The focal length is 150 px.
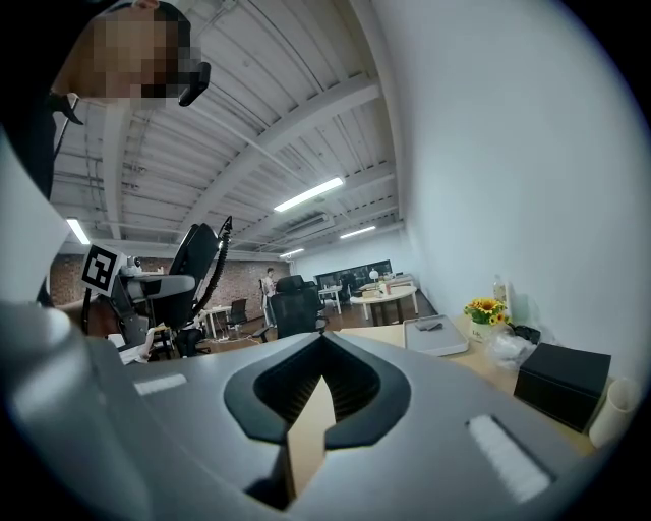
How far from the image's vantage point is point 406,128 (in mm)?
1239

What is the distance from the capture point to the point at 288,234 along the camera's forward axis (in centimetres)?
453.8

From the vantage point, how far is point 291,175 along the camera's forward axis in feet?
8.18

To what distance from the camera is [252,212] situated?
3.43 m

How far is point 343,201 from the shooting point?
3873 mm

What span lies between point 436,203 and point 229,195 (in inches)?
130.93

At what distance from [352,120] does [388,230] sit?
3.34 metres

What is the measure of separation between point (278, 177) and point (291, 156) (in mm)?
539

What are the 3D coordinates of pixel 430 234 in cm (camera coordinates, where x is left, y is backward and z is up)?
(-142.4, -184.7, 31.4)

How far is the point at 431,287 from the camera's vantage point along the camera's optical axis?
2.52 meters

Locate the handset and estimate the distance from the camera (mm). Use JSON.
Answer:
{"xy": [193, 268], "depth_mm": 217}

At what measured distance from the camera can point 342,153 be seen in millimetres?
2177

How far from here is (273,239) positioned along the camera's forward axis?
4.96 m

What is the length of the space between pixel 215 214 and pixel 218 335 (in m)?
3.27

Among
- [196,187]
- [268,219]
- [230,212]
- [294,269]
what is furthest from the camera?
[294,269]

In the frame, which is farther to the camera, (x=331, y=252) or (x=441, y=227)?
(x=331, y=252)

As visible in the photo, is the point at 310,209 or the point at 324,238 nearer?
the point at 310,209

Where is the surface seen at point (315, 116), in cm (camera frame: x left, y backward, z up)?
(10.3, -120.1, 139.6)
